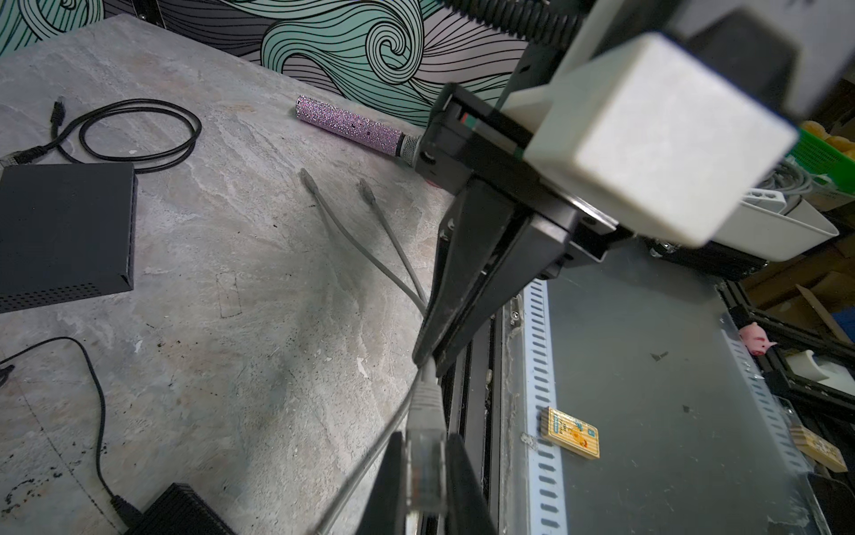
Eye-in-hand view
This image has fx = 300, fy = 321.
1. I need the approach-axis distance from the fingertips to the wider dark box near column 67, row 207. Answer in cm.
24.6
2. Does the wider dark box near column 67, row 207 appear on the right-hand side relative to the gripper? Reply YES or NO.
NO
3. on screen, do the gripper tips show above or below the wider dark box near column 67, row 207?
below
